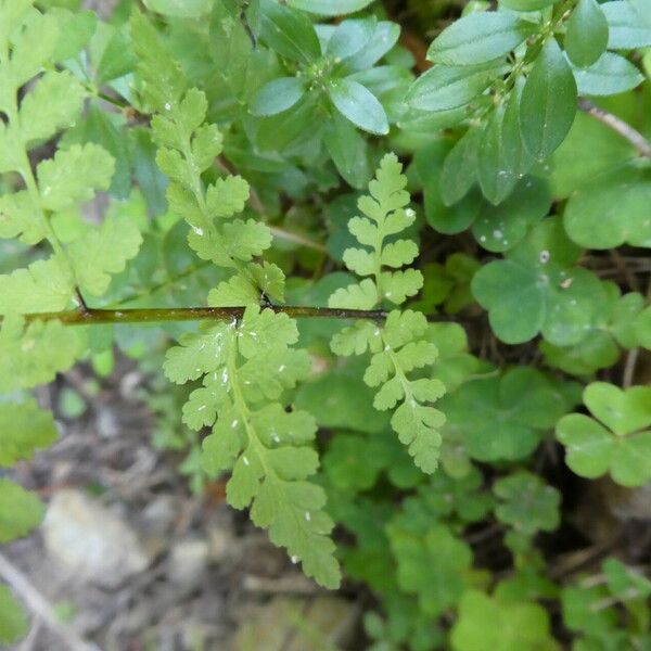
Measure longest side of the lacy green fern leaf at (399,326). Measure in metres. About 0.055 m
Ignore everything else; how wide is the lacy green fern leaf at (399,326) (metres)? About 0.016 m
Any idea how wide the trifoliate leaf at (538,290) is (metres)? About 0.026 m
